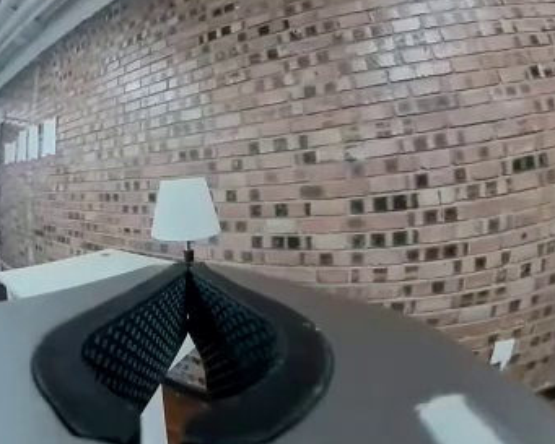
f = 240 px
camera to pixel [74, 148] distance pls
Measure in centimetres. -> 114.2 centimetres
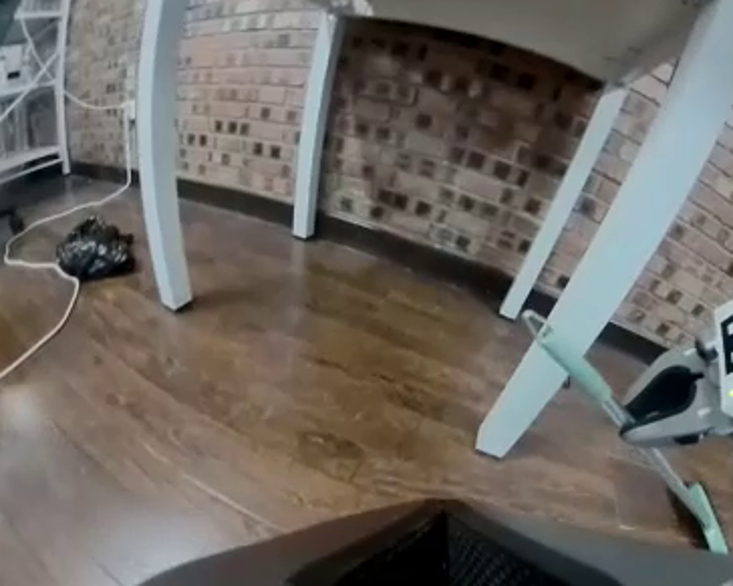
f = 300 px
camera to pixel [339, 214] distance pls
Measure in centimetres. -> 105.1 centimetres
